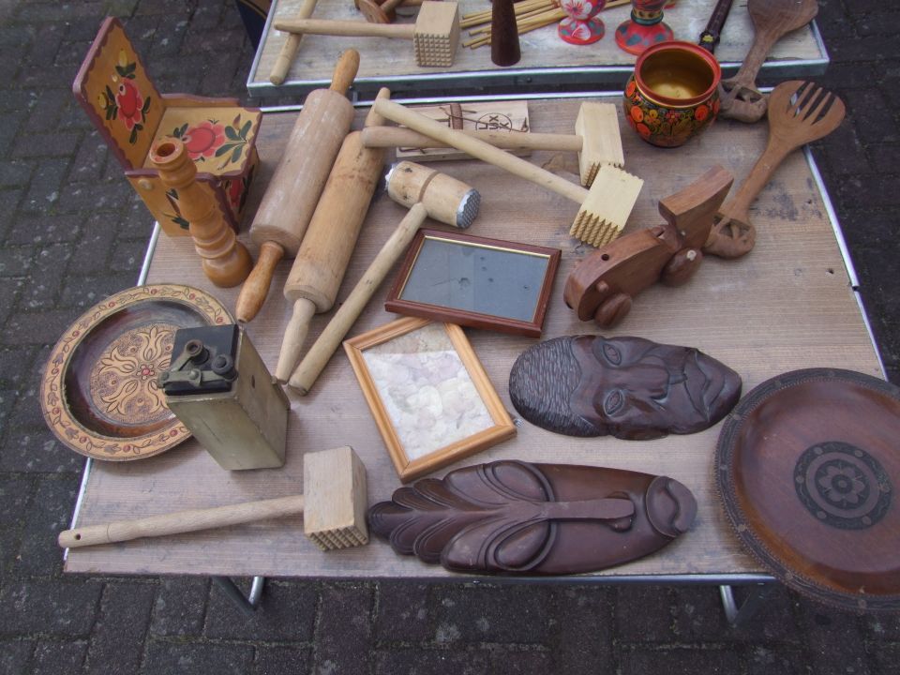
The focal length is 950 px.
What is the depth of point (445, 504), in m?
0.925
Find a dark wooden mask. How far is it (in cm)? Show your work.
Location: (534, 517)
Edge pixels: (371, 523), (695, 512)
Span in pixels = √((695 − 371)² + (523 − 512)²) = 324 px
Physical span ≈ 31.1 cm
Depth = focal length × physical span ÷ span in pixels = 950 × 31.1 ÷ 324 = 91.2 cm
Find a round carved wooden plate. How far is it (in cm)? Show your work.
Location: (121, 372)
Edge pixels: (72, 449), (177, 286)
Span in pixels = √((177 − 72)² + (449 − 286)²) = 194 px
Physical span ≈ 21.3 cm
Depth = focal length × physical span ÷ span in pixels = 950 × 21.3 ÷ 194 = 104.3 cm
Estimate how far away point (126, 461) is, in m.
0.990
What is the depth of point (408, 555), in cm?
92.9
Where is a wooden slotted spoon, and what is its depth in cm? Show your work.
Location: (784, 138)
Edge pixels: (714, 254), (817, 87)
Span in pixels = √((817 − 714)² + (254 − 87)²) = 196 px
Physical span ≈ 23.5 cm
Depth = focal length × physical span ÷ span in pixels = 950 × 23.5 ÷ 196 = 113.9 cm
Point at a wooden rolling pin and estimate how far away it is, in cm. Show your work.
Location: (331, 238)
Edge pixels: (280, 382), (384, 89)
Span in pixels = √((384 − 280)² + (382 − 89)²) = 311 px
Physical span ≈ 35.0 cm
Depth = focal length × physical span ÷ span in pixels = 950 × 35.0 ÷ 311 = 106.9 cm
